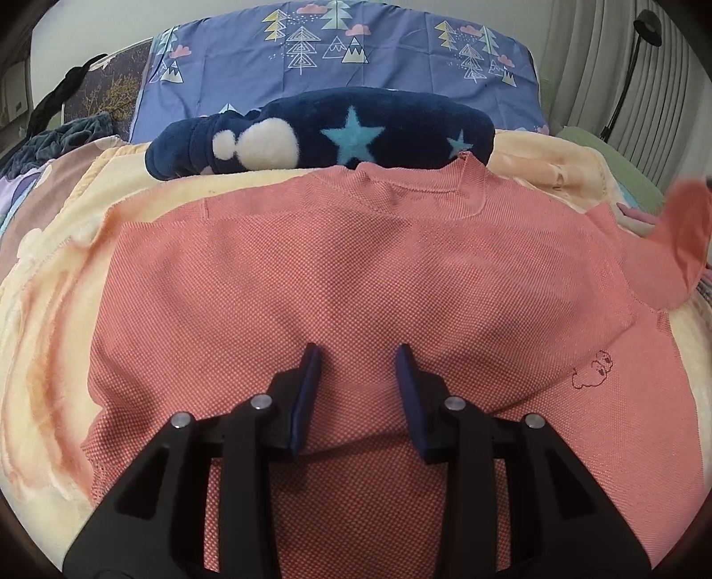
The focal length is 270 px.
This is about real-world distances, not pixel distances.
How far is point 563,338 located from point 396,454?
113mm

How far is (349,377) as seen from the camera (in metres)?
0.11

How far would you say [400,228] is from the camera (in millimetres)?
158

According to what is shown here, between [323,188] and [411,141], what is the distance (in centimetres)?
9.5

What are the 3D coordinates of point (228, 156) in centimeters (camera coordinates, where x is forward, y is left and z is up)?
(21.8, 11.9, 11.8)

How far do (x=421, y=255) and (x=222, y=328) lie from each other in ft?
0.35

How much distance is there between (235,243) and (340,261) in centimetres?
6.1

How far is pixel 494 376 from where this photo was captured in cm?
10.5

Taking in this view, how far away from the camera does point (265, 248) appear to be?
14.1 cm

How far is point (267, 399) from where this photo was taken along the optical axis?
0.257ft

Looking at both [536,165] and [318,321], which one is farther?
[536,165]

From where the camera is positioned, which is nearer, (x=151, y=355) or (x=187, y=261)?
(x=151, y=355)

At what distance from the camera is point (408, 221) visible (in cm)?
16.5

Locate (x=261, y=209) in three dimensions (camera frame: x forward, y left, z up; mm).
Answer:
(163, 60, 46)

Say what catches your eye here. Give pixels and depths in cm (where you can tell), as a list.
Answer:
- navy star-patterned fleece (334, 134): 21.0 cm
- green cushion (624, 169)
- floor lamp (648, 30)
- cream blanket (44, 320)
- blue tree-print pillow (347, 53): 63.3 cm
- salmon-pink knit sweater (356, 268): 13.6 cm

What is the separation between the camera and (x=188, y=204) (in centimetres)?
16.6

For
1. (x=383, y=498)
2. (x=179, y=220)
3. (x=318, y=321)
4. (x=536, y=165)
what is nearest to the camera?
(x=383, y=498)

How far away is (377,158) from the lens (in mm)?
221
